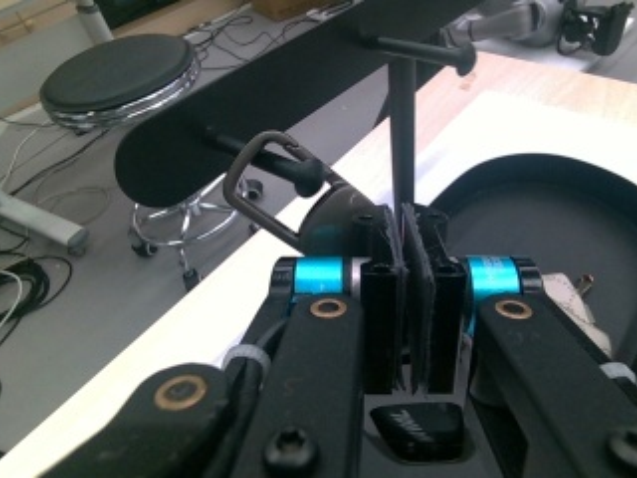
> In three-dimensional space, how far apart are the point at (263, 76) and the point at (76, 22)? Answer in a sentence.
The actual distance between the point at (263, 76) and the point at (76, 22) is close to 167.4 cm.
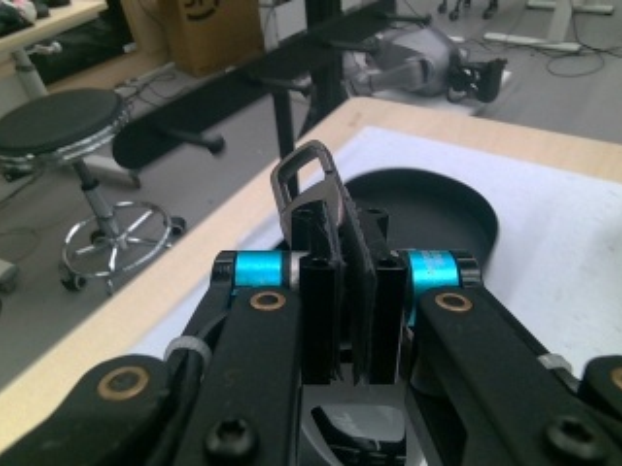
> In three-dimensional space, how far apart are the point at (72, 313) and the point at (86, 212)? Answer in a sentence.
The actual distance between the point at (72, 313) and the point at (86, 212) is close to 48.7 cm.
